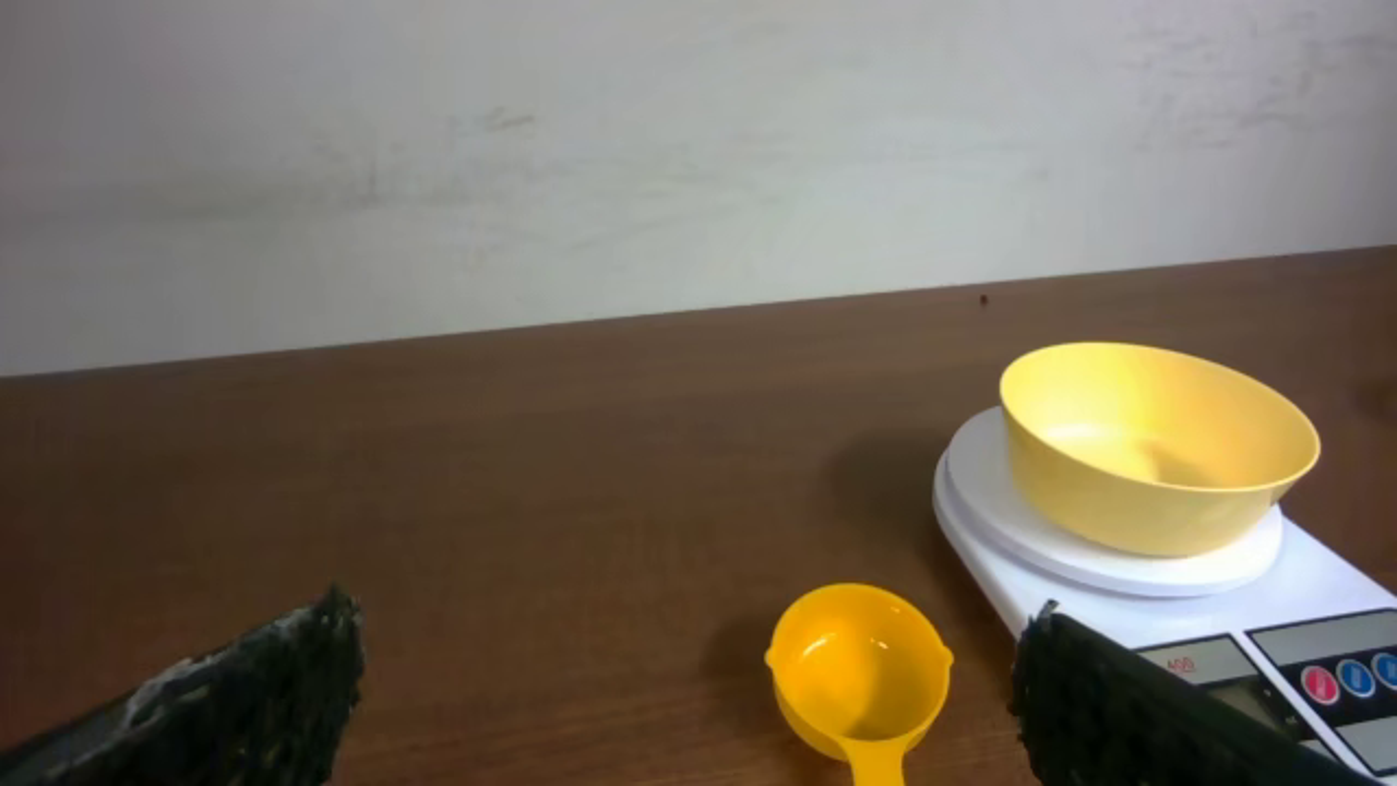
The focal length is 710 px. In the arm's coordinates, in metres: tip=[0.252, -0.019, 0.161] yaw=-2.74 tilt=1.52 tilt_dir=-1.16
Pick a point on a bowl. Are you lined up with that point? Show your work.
Bowl: at (1162, 446)
Where the gripper would land if lowered vertically: below the image
Gap right in the image ≈ 0.222 m
Gap up in the image ≈ 0.227 m
Image right, in the arm's axes = (cos(yaw), sin(yaw)) = (cos(-2.74), sin(-2.74)) = (-0.920, -0.391)
Image up, in the arm's axes = (-sin(yaw), cos(yaw)) = (0.391, -0.920)
Move = gap right × image right + gap up × image up = 0.222 × (-0.920, -0.391) + 0.227 × (0.391, -0.920) = (-0.115, -0.296) m
Target = tip + move = (0.252, -0.019) + (-0.115, -0.296) = (0.137, -0.315) m
Distance to move = √((-0.115)² + (-0.296)²) = 0.318 m
Lined up (within 0.02 m)? 0.318 ≥ 0.02, so no
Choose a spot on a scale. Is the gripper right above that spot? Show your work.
Scale: at (1258, 614)
Where the gripper would land if lowered vertically: below the image
Gap right in the image ≈ 0.216 m
Gap up in the image ≈ 0.138 m
Image right, in the arm's axes = (cos(yaw), sin(yaw)) = (cos(-2.74), sin(-2.74)) = (-0.920, -0.391)
Image up, in the arm's axes = (-sin(yaw), cos(yaw)) = (0.391, -0.920)
Move = gap right × image right + gap up × image up = 0.216 × (-0.920, -0.391) + 0.138 × (0.391, -0.920) = (-0.145, -0.211) m
Target = tip + move = (0.252, -0.019) + (-0.145, -0.211) = (0.107, -0.230) m
Distance to move = √((-0.145)² + (-0.211)²) = 0.256 m
Lined up (within 0.02 m)? 0.256 ≥ 0.02, so no
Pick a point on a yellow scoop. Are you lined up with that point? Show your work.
Yellow scoop: at (856, 656)
Where the gripper would land if lowered vertically: below the image
Gap right in the image ≈ 0.053 m
Gap up in the image ≈ 0.128 m
Image right, in the arm's axes = (cos(yaw), sin(yaw)) = (cos(-2.74), sin(-2.74)) = (-0.920, -0.391)
Image up, in the arm's axes = (-sin(yaw), cos(yaw)) = (0.391, -0.920)
Move = gap right × image right + gap up × image up = 0.053 × (-0.920, -0.391) + 0.128 × (0.391, -0.920) = (0.001, -0.138) m
Target = tip + move = (0.252, -0.019) + (0.001, -0.138) = (0.253, -0.157) m
Distance to move = √(0.001² + (-0.138)²) = 0.138 m
Lined up (within 0.02 m)? 0.138 ≥ 0.02, so no
